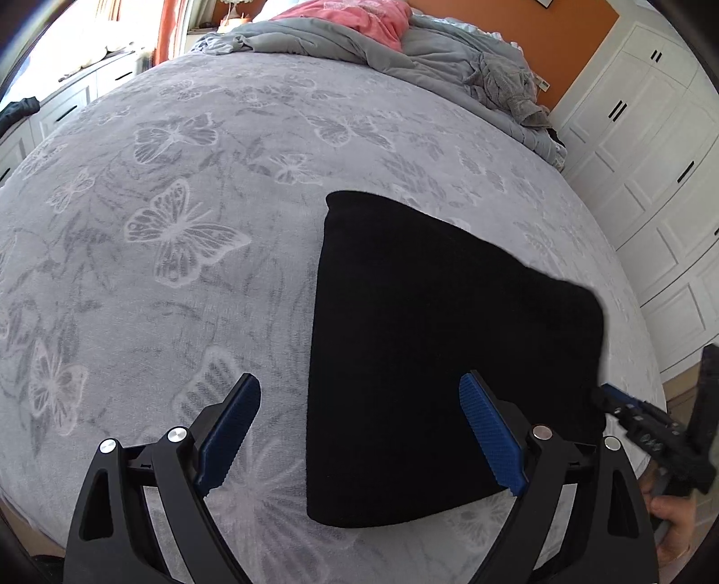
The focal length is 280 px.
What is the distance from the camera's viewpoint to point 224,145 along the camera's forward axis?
25.9 centimetres

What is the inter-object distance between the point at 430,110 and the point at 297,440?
83.5cm

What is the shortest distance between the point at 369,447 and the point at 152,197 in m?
0.273

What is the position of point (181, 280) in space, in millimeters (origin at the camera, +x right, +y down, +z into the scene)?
(-129, -16, 170)

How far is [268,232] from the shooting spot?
21.9 centimetres

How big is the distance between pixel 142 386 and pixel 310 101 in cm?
49.7

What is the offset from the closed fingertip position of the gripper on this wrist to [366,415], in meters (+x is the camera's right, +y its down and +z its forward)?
(0.003, 0.034, 0.028)

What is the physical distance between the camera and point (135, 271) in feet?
0.514

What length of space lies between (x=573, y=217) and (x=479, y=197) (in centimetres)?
56.4

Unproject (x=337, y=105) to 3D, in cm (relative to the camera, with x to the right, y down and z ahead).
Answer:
(-4.5, -36.5, 42.3)

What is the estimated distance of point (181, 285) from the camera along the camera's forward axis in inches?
6.64

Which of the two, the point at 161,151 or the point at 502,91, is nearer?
the point at 161,151

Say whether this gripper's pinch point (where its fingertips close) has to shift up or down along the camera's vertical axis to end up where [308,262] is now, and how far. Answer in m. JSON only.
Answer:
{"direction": "up", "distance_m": 0.066}

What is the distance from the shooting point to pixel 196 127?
263mm

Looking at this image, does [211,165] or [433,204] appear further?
[433,204]

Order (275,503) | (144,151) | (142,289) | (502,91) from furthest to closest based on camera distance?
(502,91)
(144,151)
(142,289)
(275,503)

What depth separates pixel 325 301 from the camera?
195 millimetres

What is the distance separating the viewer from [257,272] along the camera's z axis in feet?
0.645

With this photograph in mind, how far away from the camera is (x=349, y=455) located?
0.469ft

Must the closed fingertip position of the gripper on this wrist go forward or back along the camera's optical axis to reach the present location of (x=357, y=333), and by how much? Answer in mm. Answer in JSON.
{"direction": "forward", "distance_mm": 54}

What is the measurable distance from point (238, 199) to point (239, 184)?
0.074 ft

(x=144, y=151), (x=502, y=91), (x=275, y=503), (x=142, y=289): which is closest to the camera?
(x=275, y=503)

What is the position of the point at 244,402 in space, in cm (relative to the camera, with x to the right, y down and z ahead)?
(-4.6, 3.9, 9.7)

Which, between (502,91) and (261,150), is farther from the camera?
(502,91)

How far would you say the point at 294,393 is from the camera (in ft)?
0.536

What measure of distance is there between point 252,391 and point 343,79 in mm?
777

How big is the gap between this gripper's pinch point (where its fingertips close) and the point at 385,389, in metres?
0.047
